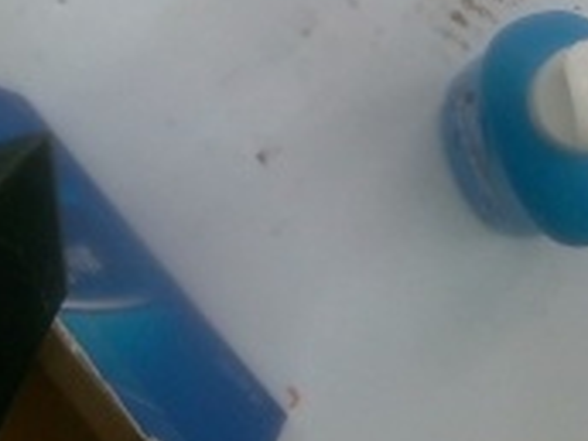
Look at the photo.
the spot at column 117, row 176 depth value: 17.1 inches
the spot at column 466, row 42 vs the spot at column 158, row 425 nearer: the spot at column 158, row 425
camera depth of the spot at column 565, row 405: 16.3 inches
